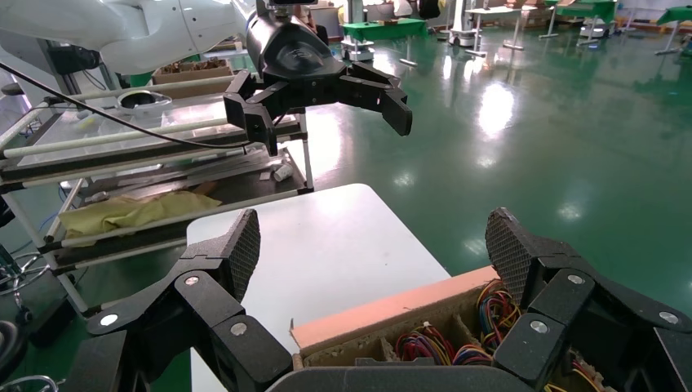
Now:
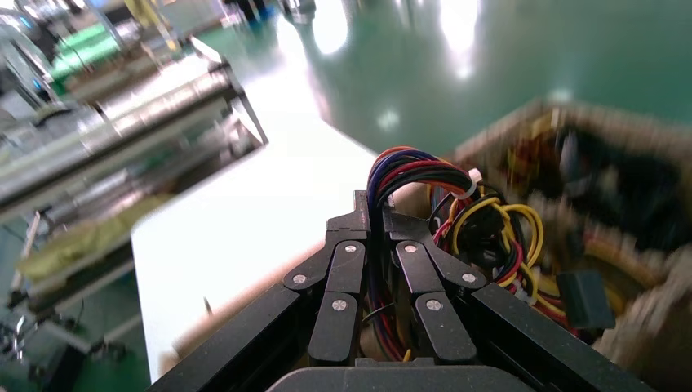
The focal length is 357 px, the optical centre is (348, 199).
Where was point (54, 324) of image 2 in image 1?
[67, 279]
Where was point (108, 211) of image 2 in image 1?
[148, 193]
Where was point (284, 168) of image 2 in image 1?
[331, 216]
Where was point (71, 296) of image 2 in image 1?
[94, 258]
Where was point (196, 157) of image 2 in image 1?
[240, 170]
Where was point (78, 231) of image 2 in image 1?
[124, 203]
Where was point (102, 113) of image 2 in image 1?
[184, 115]
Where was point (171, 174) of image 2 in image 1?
[212, 177]
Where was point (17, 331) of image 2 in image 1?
[21, 273]
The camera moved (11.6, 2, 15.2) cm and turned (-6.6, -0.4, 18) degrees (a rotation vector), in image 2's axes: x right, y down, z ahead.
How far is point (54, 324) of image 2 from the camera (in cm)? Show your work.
Same point in image 1: (67, 279)
Lens distortion: small
Without the rotation = (67, 279) rotated by (6.6, 0.4, -18) degrees = (111, 316)
Shift in x = 111 - 54 = 57 px
Pixels from centre = 111 - 348 = -237 px
Depth = (focal length * move right - pixels from centre * move ahead) / shift = (357 * 11.6 - (-237) * 15.2) / 57 = (4141.2 - (-3602.4)) / 57 = 7743.6 / 57 = 135.9 cm
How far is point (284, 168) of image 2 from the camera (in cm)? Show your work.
Same point in image 1: (331, 216)
Lens distortion: small
Without the rotation = (331, 216) rotated by (6.6, 0.4, -18) degrees = (333, 180)
Shift in x = 333 - 284 = 49 px
Pixels from centre = 333 - 348 = -15 px
Depth = (focal length * move right - pixels from centre * move ahead) / shift = (357 * 11.6 - (-15) * 15.2) / 49 = (4141.2 - (-228)) / 49 = 4369.2 / 49 = 89.2 cm
